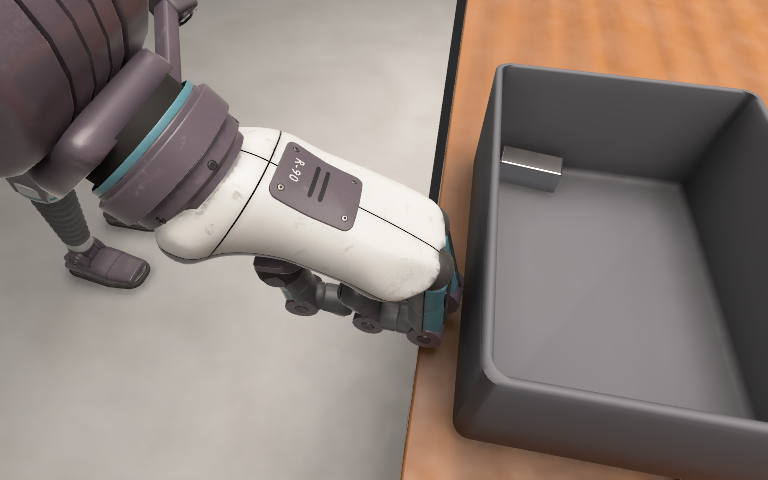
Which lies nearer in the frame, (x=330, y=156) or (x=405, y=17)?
(x=330, y=156)

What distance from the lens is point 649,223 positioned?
0.352m

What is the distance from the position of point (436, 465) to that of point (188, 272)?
45.99 inches

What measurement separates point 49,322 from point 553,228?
1315 mm

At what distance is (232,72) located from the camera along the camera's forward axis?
6.055ft

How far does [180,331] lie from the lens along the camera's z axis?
3.783 feet

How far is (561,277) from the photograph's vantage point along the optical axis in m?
0.320

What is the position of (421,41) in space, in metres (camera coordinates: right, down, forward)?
(0.170, -0.899, 2.014)

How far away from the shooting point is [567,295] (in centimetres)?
31.2

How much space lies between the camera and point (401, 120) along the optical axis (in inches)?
66.05

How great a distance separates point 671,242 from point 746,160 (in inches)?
2.87

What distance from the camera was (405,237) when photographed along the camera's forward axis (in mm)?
211

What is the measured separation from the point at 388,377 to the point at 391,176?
688 millimetres

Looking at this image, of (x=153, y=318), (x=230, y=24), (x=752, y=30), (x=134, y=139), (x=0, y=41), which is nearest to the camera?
(x=0, y=41)

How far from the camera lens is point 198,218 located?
175 millimetres

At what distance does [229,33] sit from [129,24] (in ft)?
7.028

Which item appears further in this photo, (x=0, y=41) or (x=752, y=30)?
(x=752, y=30)

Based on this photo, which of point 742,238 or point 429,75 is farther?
point 429,75

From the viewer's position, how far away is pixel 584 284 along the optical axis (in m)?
0.317

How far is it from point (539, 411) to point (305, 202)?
0.138 metres

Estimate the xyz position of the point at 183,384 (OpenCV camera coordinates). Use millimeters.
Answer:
(-483, 348, 1071)

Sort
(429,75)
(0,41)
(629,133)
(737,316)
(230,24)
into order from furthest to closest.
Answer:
(230,24) → (429,75) → (629,133) → (737,316) → (0,41)

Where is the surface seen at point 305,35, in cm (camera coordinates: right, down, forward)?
(-35.8, -93.3, 202.8)
